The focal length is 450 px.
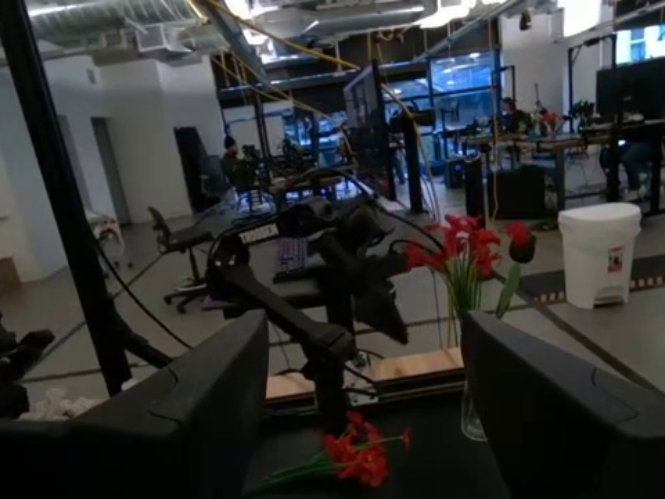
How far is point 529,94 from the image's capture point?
18.805ft

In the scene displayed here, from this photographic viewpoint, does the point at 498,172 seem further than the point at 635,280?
Yes

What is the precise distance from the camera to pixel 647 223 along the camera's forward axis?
14.431 feet

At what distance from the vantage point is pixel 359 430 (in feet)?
2.439

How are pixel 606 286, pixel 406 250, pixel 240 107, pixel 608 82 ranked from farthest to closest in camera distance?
pixel 240 107 → pixel 608 82 → pixel 606 286 → pixel 406 250

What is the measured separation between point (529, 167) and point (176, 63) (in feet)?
15.041

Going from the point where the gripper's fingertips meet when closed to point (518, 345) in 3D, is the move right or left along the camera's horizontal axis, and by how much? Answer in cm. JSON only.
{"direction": "right", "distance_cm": 2.6}

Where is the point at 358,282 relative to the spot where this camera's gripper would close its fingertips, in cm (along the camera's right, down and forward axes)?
(3.1, 3.2, 60.2)

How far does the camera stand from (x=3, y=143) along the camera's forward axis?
487.6 centimetres

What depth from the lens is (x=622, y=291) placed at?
293.2 cm

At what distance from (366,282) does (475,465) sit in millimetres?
315

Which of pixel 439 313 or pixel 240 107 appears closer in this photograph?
pixel 439 313

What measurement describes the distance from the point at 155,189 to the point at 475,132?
4.306m

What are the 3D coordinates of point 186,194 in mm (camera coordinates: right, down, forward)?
(-1994, -746, 6095)

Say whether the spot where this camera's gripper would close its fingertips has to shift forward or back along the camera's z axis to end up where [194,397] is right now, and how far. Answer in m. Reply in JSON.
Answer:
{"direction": "back", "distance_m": 0.046}

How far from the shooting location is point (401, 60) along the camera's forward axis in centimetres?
590.3

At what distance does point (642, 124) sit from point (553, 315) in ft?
8.208

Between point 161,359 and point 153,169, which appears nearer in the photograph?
point 161,359

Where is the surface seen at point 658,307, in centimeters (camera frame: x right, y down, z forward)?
(206.2, 36.4, 283.0)

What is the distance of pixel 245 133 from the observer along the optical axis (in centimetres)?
580.8

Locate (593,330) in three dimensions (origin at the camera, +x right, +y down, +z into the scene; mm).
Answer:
(1556, 483, 2670)

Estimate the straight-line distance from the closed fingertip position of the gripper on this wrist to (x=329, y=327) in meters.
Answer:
0.699

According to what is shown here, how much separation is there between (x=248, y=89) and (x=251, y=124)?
1.422ft

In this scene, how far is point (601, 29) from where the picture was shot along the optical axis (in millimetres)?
5420

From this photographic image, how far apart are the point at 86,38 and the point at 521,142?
5049 mm

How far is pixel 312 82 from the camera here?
221.06 inches

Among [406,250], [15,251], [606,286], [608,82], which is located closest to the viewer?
[406,250]
